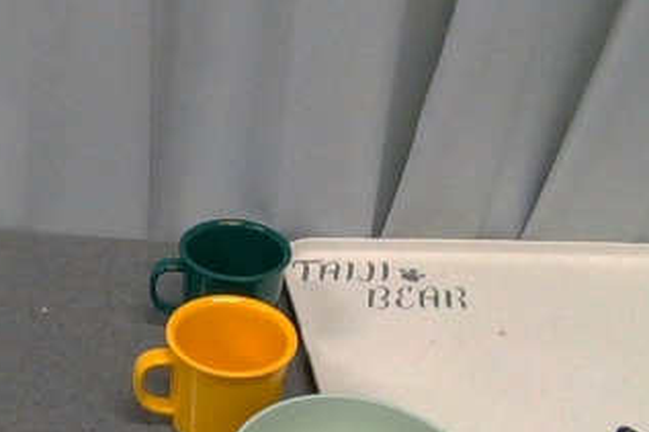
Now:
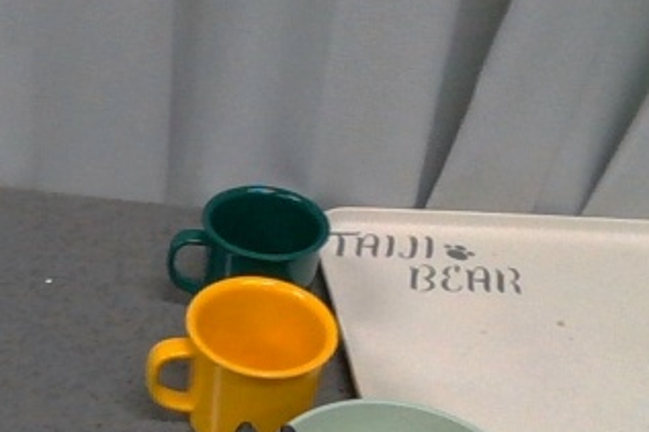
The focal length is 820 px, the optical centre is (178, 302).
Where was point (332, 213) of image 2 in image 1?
[297, 243]
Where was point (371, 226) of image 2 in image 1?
[333, 254]
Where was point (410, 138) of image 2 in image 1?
[363, 174]
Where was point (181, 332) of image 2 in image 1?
[162, 344]
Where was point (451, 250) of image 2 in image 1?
[405, 273]
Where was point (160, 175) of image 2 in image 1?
[142, 213]
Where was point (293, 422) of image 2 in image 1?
[260, 414]
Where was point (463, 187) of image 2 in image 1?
[414, 216]
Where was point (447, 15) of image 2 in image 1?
[387, 66]
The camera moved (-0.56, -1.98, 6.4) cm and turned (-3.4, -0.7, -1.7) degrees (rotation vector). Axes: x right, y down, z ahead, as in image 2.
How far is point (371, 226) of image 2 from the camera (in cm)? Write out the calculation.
Match in image 1: (333, 254)
Lens distortion: small
Without the rotation = (333, 254) rotated by (3.4, 0.7, 1.7) degrees = (346, 210)
Parallax in x = 346 - 371 = -25 px
Pixels from centre = 346 - 178 = 168 px
Depth = (focal length × move right - pixels from centre × move ahead) / parallax = (820 × (-0.56) - 168 × 6.4) / (-25) = (-459.2 - 1075.2) / (-25) = -1534.4 / (-25) = 61.4 cm
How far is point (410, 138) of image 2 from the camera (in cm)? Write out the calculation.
Match in image 1: (363, 174)
Lens distortion: small
Without the rotation = (363, 174) rotated by (3.4, 0.7, 1.7) degrees = (380, 129)
Parallax in x = 380 - 410 = -30 px
Pixels from centre = 380 - 178 = 202 px
Depth = (focal length × move right - pixels from centre × move ahead) / parallax = (820 × (-0.56) - 202 × 6.4) / (-30) = (-459.2 - 1292.8) / (-30) = -1752 / (-30) = 58.4 cm
